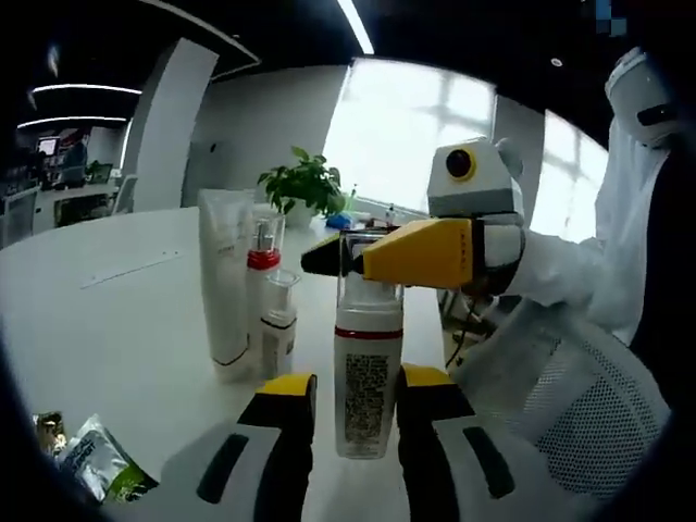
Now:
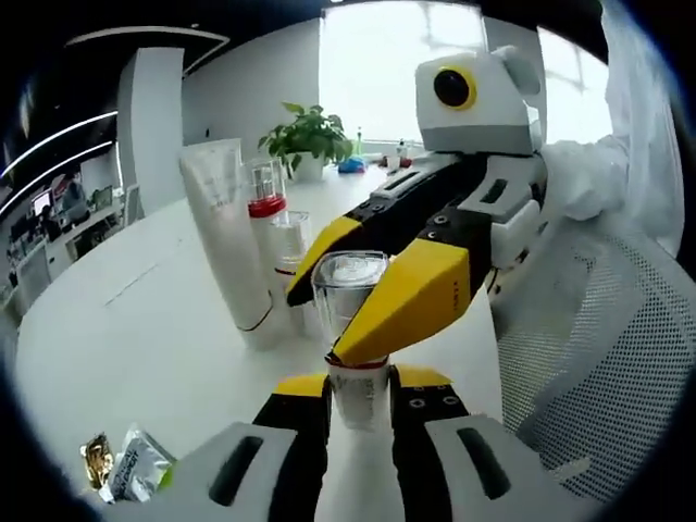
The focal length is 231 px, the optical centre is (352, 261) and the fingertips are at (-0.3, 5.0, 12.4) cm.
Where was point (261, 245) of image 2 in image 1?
[250, 292]
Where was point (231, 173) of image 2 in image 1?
[240, 223]
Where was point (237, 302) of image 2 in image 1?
[218, 338]
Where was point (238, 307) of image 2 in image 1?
[218, 342]
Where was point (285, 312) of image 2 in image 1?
[259, 354]
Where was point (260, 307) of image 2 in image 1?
[238, 347]
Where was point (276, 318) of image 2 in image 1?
[250, 358]
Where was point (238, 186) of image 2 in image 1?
[244, 236]
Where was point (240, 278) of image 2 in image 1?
[227, 318]
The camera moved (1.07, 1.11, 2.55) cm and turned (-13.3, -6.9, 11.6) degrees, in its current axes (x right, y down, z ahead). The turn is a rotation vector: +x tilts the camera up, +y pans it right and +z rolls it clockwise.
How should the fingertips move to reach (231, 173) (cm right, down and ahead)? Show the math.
In image 1: (240, 223)
Lens distortion: too large to triangulate
Depth by eye ≈ 14.1 cm
Right of the camera ≈ -8.7 cm
Down from the camera ≈ -6.3 cm
From the fingertips = (right, down, depth) - fingertips = (-8.7, -6.3, 14.1) - (-0.3, 5.0, 12.4) = (-8.4, -11.3, 1.7) cm
Between the fingers? no
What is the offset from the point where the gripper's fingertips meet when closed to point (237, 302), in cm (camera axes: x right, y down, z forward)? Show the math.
In image 1: (218, 338)
Lens distortion: too large to triangulate
Depth by eye ≈ 16.8 cm
Right of the camera ≈ -9.3 cm
Down from the camera ≈ 3.4 cm
From the fingertips = (right, down, depth) - fingertips = (-9.3, 3.4, 16.8) - (-0.3, 5.0, 12.4) = (-9.0, -1.6, 4.4) cm
Between the fingers? no
